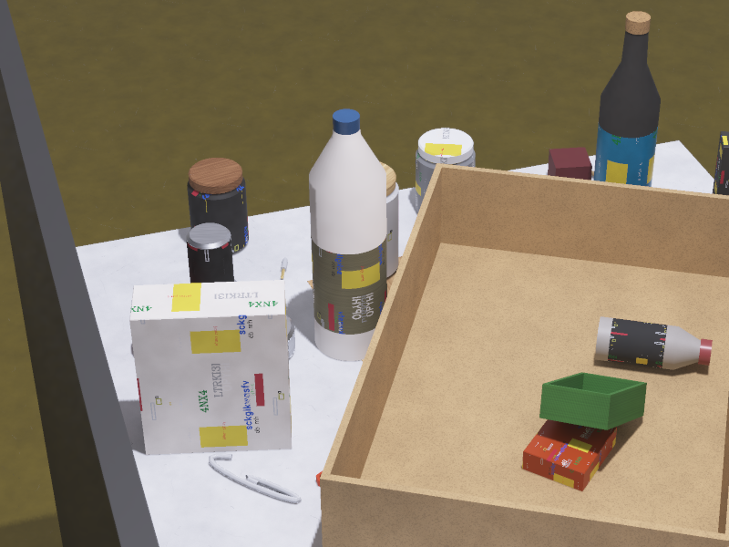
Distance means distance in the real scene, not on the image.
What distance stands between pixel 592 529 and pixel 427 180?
70.1cm

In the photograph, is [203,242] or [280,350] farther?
[203,242]

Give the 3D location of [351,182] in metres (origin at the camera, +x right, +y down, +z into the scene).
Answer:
(-0.015, -0.100, 1.780)

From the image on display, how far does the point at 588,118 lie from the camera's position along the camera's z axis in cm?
380.3

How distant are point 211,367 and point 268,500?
156mm

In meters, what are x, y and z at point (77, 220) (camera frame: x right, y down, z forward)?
(-0.620, -0.115, 3.477)

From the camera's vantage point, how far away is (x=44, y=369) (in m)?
1.681

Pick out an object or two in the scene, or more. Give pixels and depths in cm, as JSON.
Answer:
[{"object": "bottle", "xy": [649, 345], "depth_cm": 186.7}]

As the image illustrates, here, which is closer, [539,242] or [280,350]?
[280,350]

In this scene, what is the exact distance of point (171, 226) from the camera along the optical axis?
3452 millimetres

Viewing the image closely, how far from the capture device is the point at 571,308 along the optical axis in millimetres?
1994

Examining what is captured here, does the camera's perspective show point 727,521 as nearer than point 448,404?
Yes

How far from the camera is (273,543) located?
167.6cm

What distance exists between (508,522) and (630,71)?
69.7 cm

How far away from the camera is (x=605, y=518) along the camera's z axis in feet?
5.022

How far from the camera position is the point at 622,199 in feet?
6.599

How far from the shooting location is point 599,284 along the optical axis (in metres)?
2.033

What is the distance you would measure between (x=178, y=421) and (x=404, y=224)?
1.710ft
